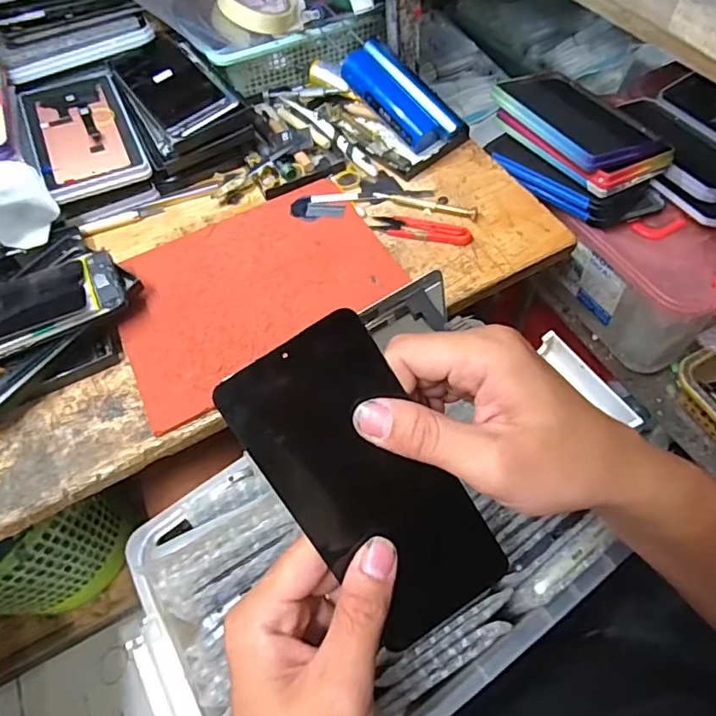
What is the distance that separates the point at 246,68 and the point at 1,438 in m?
0.464

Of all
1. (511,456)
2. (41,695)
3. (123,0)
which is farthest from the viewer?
(41,695)

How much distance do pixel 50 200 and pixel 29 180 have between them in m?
0.024

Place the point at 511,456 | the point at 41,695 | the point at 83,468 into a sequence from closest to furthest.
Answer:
the point at 511,456 < the point at 83,468 < the point at 41,695

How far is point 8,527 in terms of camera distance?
423mm

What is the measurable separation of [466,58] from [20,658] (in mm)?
1150

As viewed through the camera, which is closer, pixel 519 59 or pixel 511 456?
pixel 511 456

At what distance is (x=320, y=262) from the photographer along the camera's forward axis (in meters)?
0.517

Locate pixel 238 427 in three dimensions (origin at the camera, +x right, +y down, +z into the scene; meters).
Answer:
(-0.052, 0.030, 0.241)

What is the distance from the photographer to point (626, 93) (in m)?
0.659

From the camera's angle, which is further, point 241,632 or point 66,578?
point 66,578

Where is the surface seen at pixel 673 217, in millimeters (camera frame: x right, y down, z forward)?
(332, -148, 539)

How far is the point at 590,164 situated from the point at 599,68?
0.317 metres

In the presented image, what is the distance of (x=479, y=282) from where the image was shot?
0.495 meters

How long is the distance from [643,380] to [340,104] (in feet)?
1.584

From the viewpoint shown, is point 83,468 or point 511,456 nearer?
point 511,456

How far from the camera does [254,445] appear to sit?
243 millimetres

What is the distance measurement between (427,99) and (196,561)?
0.500 meters

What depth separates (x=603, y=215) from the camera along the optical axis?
53.2 centimetres

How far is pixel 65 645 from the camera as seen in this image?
87.9 cm

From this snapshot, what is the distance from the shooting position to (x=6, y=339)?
461mm

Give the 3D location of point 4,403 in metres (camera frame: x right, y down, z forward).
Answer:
(-0.284, 0.036, 0.454)

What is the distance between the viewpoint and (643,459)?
0.781 feet
